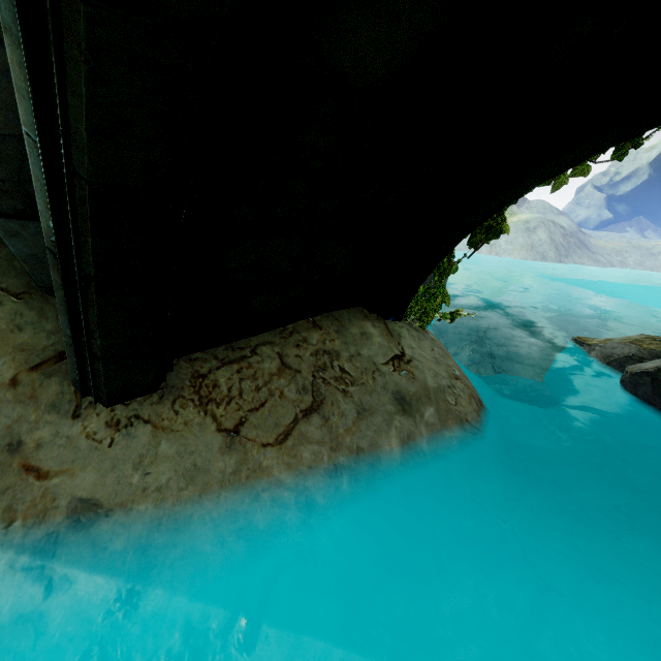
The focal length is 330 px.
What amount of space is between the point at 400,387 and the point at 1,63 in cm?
453

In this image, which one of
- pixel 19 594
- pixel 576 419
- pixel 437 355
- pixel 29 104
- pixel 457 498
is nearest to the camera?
pixel 29 104

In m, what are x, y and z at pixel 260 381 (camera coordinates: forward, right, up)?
(3.50, -0.74, -0.54)

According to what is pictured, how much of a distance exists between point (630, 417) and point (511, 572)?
424 cm

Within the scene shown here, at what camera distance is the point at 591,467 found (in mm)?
4316

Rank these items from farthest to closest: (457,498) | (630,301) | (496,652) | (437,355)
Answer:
(630,301) > (437,355) > (457,498) > (496,652)

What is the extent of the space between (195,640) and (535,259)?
39.1 meters

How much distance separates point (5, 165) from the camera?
271 cm

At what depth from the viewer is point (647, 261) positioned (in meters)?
36.9

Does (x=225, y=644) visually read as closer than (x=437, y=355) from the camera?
Yes

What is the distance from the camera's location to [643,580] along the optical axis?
115 inches

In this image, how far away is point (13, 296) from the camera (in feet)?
10.1

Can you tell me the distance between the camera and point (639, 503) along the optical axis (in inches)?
149

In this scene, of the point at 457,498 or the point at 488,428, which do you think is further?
the point at 488,428

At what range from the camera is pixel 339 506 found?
117 inches

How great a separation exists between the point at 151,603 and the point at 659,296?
1657 inches

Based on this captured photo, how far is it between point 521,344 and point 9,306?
28.9 m

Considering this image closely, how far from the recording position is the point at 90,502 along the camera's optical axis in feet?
8.18

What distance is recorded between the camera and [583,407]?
619 cm

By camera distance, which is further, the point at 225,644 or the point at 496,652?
the point at 496,652

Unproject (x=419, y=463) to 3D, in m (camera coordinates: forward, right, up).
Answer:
(3.54, 0.96, -1.42)

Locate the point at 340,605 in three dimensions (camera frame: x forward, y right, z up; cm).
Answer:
(248, 7, -206)

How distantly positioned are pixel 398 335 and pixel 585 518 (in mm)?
2858
